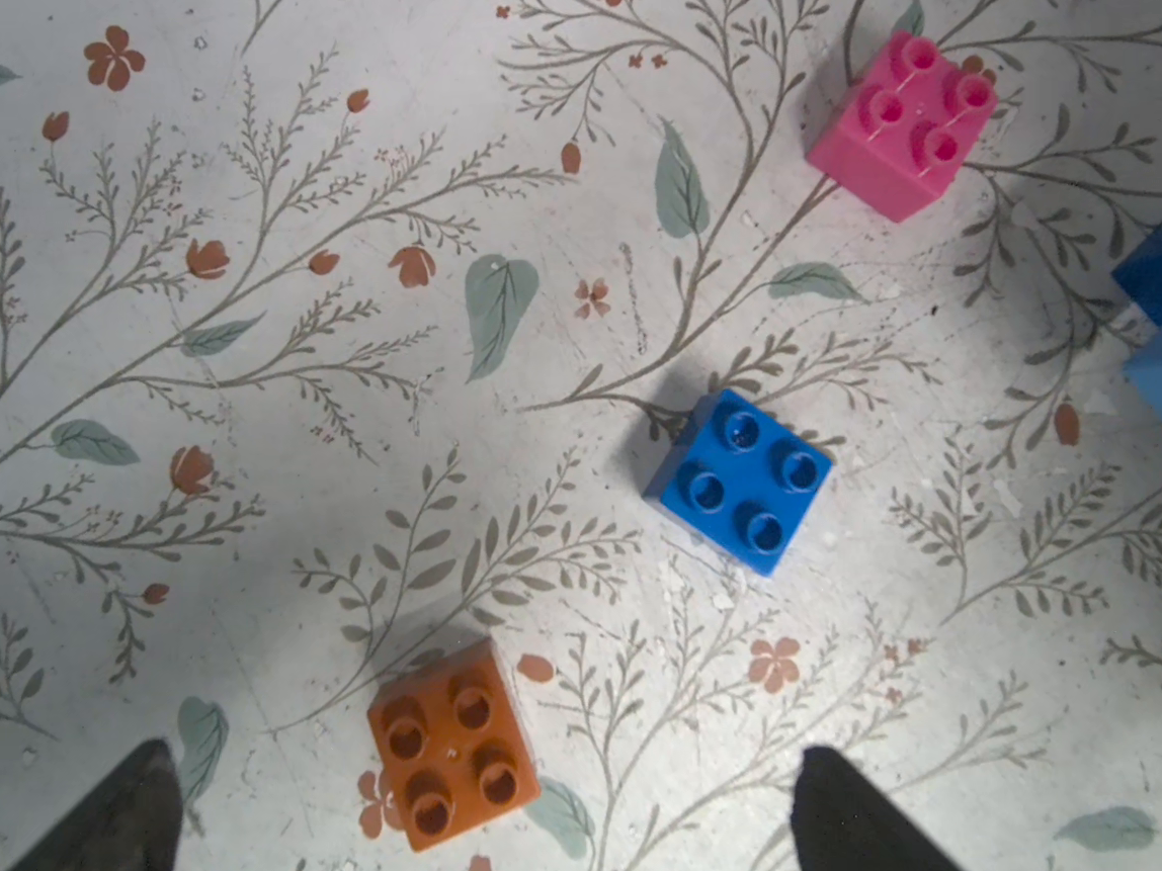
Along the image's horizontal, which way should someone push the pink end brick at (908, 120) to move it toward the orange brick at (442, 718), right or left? Left
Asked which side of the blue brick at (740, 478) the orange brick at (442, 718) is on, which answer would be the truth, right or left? Left
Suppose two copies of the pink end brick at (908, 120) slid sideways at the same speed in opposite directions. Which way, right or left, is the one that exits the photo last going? Left
